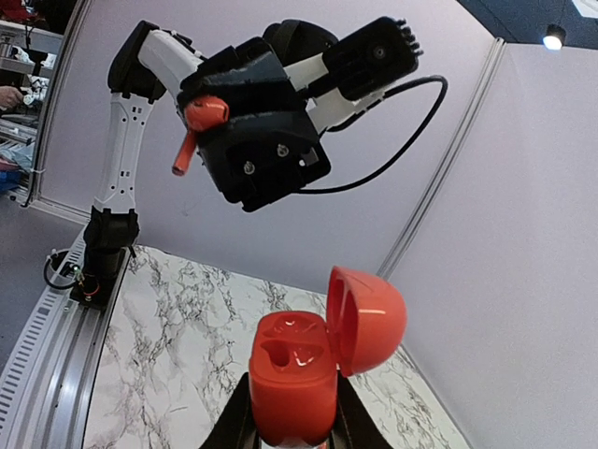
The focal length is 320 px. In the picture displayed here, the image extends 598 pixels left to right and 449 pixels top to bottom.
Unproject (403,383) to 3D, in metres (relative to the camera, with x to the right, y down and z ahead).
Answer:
(0.256, 0.367, 0.642)

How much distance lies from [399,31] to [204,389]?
49.2 cm

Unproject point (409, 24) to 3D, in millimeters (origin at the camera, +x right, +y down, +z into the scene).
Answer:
(313, -521, 699)

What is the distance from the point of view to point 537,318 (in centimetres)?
51.8

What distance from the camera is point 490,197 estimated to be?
2.402 feet

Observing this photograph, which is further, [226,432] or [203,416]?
[203,416]

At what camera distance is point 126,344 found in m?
0.431

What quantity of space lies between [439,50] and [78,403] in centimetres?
109.1

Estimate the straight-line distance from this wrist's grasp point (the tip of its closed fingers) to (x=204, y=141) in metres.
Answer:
0.100

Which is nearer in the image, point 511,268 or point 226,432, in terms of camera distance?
point 226,432

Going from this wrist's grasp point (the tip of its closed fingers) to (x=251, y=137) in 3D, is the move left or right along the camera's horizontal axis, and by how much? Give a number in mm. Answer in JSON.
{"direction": "left", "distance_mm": 21}

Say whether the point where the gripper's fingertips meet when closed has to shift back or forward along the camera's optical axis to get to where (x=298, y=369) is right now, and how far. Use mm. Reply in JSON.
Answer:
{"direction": "back", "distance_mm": 28}

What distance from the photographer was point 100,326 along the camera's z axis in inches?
17.16

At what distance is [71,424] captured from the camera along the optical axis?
271 mm

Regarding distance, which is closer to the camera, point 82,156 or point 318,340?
point 318,340

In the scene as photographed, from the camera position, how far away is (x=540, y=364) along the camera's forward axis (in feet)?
1.550

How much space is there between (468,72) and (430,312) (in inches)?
28.43

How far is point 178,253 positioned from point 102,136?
0.353 meters

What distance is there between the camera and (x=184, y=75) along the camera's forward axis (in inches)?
12.77

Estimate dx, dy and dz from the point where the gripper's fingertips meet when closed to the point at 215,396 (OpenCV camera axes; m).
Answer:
(-0.115, 0.208, 0.333)

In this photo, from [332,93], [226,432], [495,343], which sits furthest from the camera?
[495,343]

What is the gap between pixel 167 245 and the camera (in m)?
0.785

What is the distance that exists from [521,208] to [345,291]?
0.777m

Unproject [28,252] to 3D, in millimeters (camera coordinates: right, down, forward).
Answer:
(-504, 56, 473)

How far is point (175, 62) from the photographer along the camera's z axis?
33.8 centimetres

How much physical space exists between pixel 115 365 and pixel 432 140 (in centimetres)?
94.4

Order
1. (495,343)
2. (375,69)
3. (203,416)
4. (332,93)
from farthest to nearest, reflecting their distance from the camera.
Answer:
(495,343) > (203,416) > (332,93) > (375,69)
